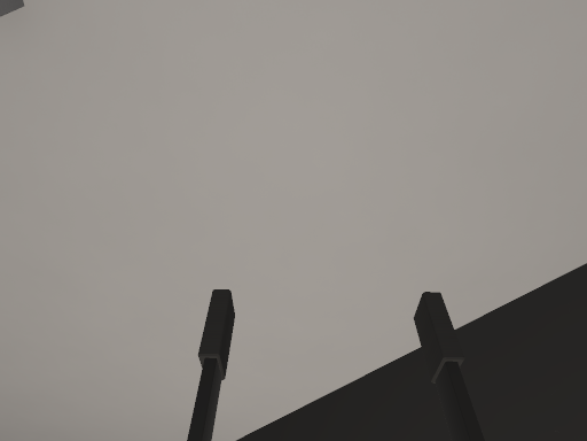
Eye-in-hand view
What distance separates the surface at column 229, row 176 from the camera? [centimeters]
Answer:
20.9 cm.
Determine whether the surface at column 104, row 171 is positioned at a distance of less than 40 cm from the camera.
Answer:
Yes.
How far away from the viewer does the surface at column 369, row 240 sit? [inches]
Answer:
9.5 in.
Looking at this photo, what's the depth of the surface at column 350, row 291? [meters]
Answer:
0.277 m.
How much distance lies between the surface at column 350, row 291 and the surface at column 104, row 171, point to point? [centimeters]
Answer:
18.4 cm.
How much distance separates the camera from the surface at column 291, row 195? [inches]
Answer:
8.6 in.
